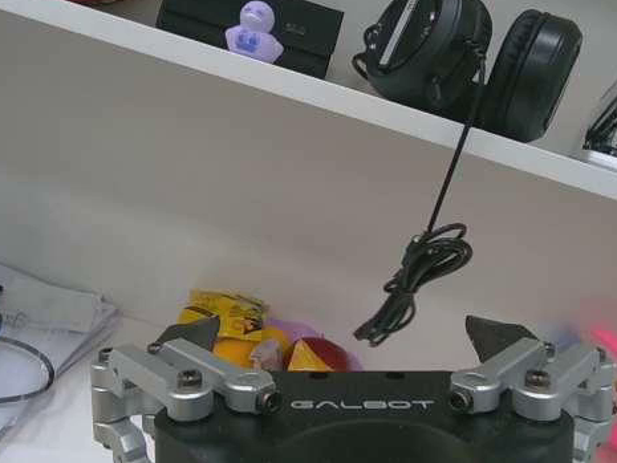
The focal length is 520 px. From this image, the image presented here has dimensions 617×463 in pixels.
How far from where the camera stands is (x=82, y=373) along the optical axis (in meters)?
0.530

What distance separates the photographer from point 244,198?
2.019ft

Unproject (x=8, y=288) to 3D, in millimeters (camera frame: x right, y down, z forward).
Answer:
(-340, 64, 595)

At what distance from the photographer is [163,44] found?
0.342m

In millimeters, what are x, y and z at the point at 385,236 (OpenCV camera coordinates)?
(92, 6, 624)

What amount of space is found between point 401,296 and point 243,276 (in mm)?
313

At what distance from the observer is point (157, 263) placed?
641 mm

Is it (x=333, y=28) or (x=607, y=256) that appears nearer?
(x=333, y=28)

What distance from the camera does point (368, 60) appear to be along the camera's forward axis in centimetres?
41.0

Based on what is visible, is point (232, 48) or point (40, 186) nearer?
point (232, 48)

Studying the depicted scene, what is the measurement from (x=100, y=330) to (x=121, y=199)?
0.503 feet

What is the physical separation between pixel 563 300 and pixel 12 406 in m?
0.599

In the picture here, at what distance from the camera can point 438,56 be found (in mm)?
355

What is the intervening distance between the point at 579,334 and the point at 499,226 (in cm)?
17.8

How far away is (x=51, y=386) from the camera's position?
496 millimetres

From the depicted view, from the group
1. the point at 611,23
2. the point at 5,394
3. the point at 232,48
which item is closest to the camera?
the point at 232,48

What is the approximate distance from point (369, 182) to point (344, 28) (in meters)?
0.175

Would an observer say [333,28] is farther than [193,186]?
No

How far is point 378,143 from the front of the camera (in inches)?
23.39

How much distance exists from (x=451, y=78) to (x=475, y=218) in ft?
0.943

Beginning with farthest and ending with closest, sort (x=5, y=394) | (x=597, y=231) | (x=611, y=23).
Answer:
(x=597, y=231) → (x=611, y=23) → (x=5, y=394)

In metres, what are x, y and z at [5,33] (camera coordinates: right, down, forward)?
(-0.338, -0.221, 0.571)

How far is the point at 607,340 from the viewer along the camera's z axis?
59.9 cm
